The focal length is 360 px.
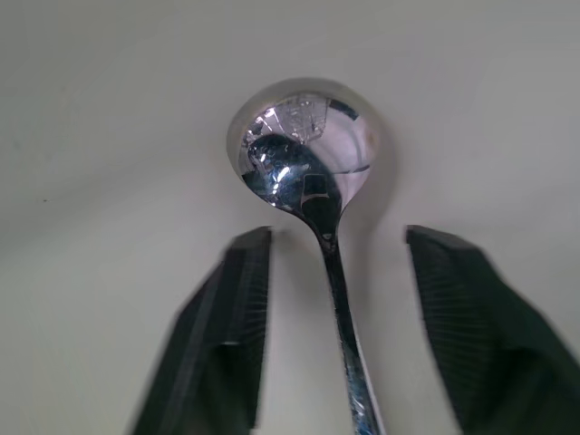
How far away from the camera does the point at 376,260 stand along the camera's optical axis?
10.6 centimetres

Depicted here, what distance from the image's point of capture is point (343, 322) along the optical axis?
9.1 centimetres

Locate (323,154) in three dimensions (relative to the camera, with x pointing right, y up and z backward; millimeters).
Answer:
(11, 18, -103)

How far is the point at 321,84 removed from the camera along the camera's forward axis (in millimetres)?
118

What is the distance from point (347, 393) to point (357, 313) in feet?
0.069

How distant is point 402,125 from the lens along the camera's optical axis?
0.380 feet

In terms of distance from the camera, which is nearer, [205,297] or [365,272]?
[205,297]

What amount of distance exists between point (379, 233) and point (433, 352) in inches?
1.48

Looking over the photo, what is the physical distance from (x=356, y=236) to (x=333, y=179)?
0.062 feet

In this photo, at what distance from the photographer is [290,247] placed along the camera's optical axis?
0.108m

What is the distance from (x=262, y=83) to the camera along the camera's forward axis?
12.0cm

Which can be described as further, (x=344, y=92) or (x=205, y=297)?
(x=344, y=92)

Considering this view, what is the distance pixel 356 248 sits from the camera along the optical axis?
0.107 metres

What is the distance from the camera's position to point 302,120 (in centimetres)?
10.5

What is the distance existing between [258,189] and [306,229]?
0.019 metres

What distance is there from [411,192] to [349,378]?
0.058m

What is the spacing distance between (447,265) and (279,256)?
4.7 cm

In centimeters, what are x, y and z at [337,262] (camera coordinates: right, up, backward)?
(1.4, -1.2, -9.7)

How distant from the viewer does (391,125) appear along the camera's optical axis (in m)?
0.116

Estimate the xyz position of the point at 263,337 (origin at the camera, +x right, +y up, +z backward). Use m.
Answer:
(-0.005, -0.026, -0.077)
